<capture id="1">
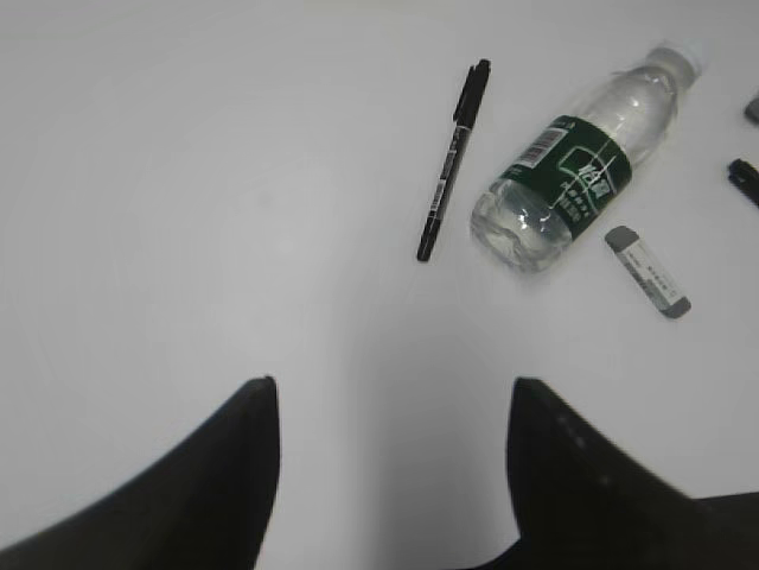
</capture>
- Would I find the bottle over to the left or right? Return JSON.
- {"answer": "right"}
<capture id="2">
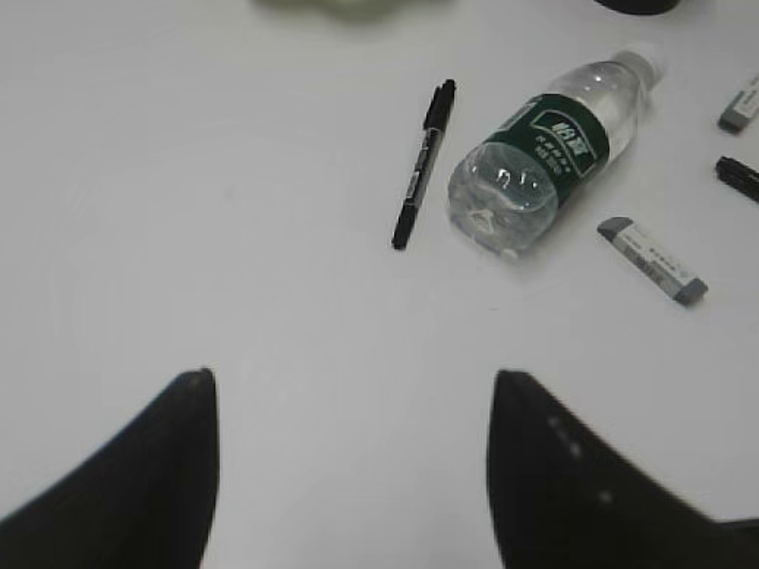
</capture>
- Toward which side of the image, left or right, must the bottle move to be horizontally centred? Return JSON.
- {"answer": "left"}
